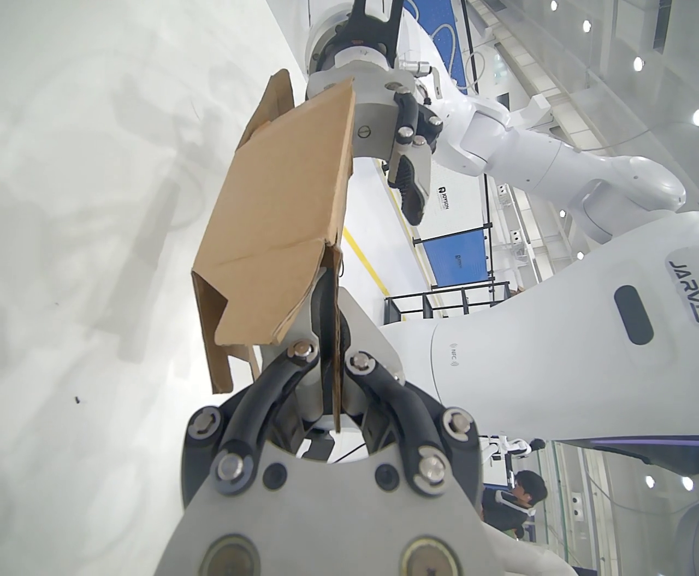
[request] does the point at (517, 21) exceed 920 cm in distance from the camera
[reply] No
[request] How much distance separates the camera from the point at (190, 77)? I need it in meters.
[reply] 0.273 m
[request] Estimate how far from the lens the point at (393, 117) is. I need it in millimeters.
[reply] 155 mm
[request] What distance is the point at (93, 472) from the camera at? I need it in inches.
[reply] 6.3 in
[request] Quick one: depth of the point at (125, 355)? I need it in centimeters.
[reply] 19.1 cm
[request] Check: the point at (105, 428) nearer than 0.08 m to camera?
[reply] No
